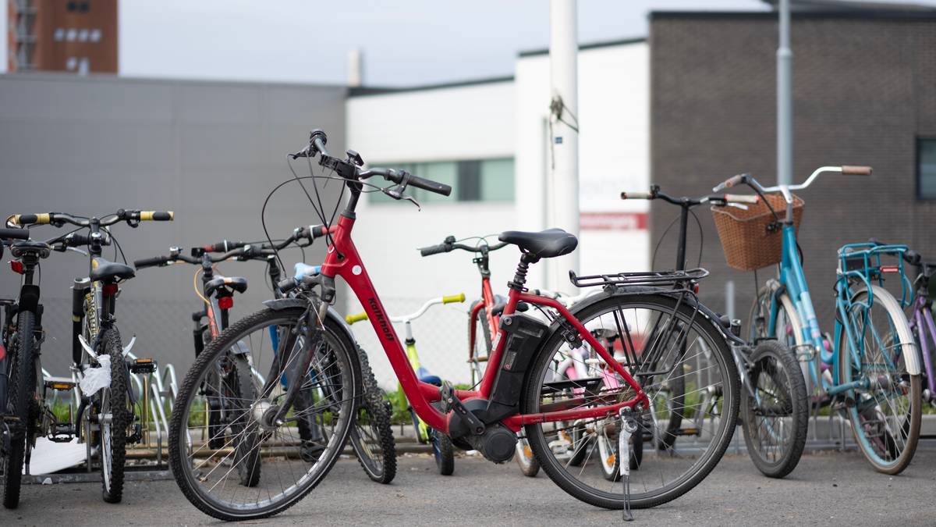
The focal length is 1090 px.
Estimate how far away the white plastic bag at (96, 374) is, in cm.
460.5
